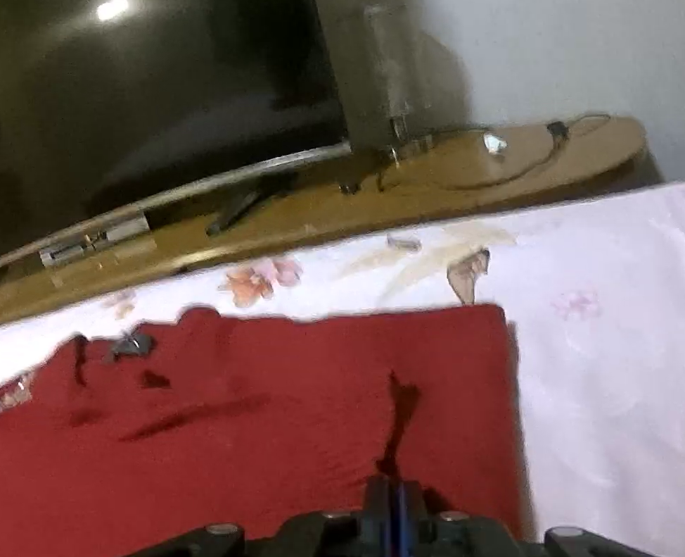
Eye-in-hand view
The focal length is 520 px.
[request] Say the depth of the spot at pixel (x=124, y=465). No need to be exact. Use a full sentence.
[reply] Along the camera's viewing axis, the spot at pixel (x=124, y=465) is 0.19 m out.
[request] Which object lies further away from the lens, the spot at pixel (x=336, y=355) or the spot at pixel (x=261, y=148)? Use a full sentence.
[reply] Comparing the spot at pixel (x=261, y=148) and the spot at pixel (x=336, y=355), the more distant object is the spot at pixel (x=261, y=148).
[request] What's the 3D distance the spot at pixel (x=155, y=328) to the spot at pixel (x=261, y=148)? No need to be exact. Use a full sentence.
[reply] Taking depth into account, the spot at pixel (x=155, y=328) and the spot at pixel (x=261, y=148) are 0.56 m apart.
[request] please estimate depth for the spot at pixel (x=671, y=382)
No need to be exact. Use a full sentence.
[reply] The estimated depth of the spot at pixel (x=671, y=382) from the camera is 0.17 m.
[request] Which one is more in the foreground, the spot at pixel (x=125, y=351) or the spot at pixel (x=332, y=374)? Use a full sentence.
[reply] Looking at the spot at pixel (x=125, y=351) and the spot at pixel (x=332, y=374), the camera sits closer to the spot at pixel (x=332, y=374).
[request] depth of the spot at pixel (x=155, y=328)
No need to be exact. Use a full sentence.
[reply] The camera sees the spot at pixel (x=155, y=328) at a depth of 0.33 m.
